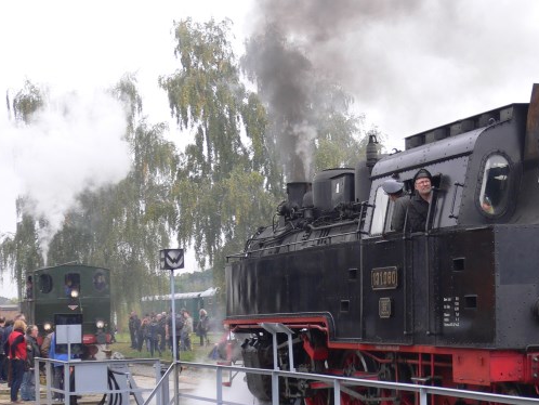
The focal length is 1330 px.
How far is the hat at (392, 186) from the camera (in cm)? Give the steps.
Edge pixels: (381, 186), (404, 186)
Physical span ~ 27.3 cm
Span in the image = 404 - 381 = 23 px
Distance = focal length * physical span / span in the image = 1330 * 27.3 / 23 = 1578.7 cm
